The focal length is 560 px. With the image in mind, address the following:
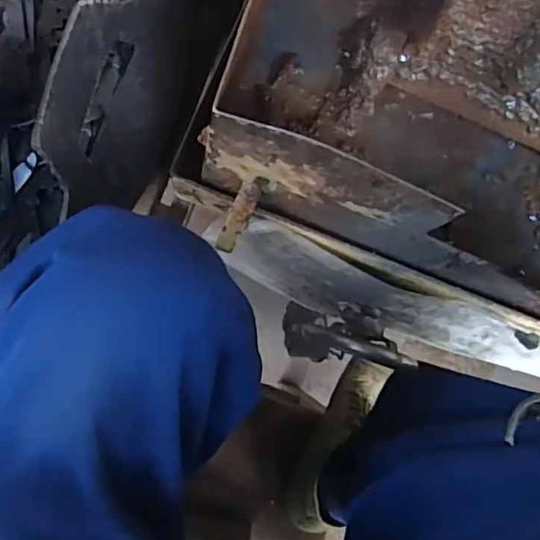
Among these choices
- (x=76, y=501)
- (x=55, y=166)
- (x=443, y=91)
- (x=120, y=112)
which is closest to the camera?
(x=76, y=501)

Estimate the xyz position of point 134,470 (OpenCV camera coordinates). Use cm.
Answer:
(-6.5, 9.6, 26.5)

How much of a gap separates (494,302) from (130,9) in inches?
13.84

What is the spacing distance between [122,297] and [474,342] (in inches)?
16.01

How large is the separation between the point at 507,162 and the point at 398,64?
0.149 m

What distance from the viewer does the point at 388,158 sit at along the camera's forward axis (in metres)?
0.525

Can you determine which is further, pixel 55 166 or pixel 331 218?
pixel 331 218

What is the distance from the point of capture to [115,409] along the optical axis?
0.808ft

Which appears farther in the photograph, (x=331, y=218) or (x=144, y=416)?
(x=331, y=218)

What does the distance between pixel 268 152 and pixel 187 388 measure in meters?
0.164

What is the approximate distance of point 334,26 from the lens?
1.708 ft

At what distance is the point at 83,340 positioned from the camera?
0.809 ft

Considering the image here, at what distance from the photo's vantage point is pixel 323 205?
40.7 centimetres

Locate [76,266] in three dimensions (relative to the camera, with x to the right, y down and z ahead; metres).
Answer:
(-0.091, -0.002, 0.256)

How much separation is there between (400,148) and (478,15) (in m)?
0.136

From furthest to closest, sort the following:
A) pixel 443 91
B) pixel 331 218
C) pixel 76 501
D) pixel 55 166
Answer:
pixel 443 91, pixel 331 218, pixel 55 166, pixel 76 501

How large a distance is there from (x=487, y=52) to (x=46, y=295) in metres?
0.380

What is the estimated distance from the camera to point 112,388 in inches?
9.63

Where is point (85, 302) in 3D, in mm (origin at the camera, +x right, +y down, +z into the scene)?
(-85, 15, 250)

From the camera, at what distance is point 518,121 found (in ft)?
1.604

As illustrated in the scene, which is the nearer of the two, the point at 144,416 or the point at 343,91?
the point at 144,416

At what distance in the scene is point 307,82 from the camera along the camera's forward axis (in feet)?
1.687

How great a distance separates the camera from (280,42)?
1.693 feet
